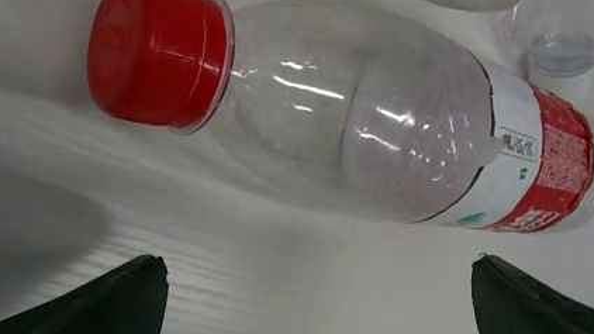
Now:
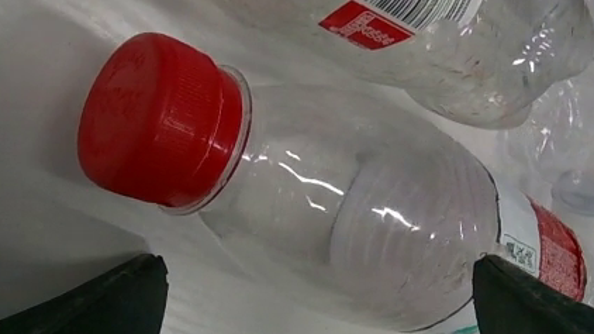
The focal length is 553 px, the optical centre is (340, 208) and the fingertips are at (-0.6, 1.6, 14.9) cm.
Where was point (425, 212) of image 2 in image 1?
[421, 106]
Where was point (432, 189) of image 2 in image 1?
[426, 89]
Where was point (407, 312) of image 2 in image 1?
[414, 203]
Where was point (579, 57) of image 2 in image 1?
out of view
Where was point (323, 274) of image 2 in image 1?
[334, 176]
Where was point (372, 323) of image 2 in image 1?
[383, 217]
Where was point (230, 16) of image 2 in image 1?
out of view
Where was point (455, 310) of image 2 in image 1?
[457, 199]
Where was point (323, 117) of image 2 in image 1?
[308, 29]
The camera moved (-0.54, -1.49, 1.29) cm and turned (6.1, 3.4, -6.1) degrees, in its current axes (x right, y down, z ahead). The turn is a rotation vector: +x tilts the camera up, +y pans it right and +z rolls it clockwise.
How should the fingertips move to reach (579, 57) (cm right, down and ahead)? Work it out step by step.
Match in image 1: out of view, so can't triangulate
Depth ≈ 16.3 cm
Right of the camera = (x - centre x) × depth / focal length = (579 - 340) × 16.3 / 553 = 7.0 cm
Down from the camera = (y - centre y) × depth / focal length = (57 - 208) × 16.3 / 553 = -4.5 cm
Offset = (right, down, depth) - fingertips = (7.0, -4.5, 16.3) - (-0.6, 1.6, 14.9) = (7.6, -6.1, 1.4) cm
If I closed now, would that point be between the fingertips? no
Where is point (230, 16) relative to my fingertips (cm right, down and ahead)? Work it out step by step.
Match in image 1: out of view, so can't triangulate
Depth ≈ 14.8 cm
Right of the camera = (x - centre x) × depth / focal length = (230 - 340) × 14.8 / 553 = -2.9 cm
Down from the camera = (y - centre y) × depth / focal length = (16 - 208) × 14.8 / 553 = -5.1 cm
Offset = (right, down, depth) - fingertips = (-2.9, -5.1, 14.8) - (-0.6, 1.6, 14.9) = (-2.3, -6.7, -0.1) cm
If I closed now, would that point be between the fingertips? no
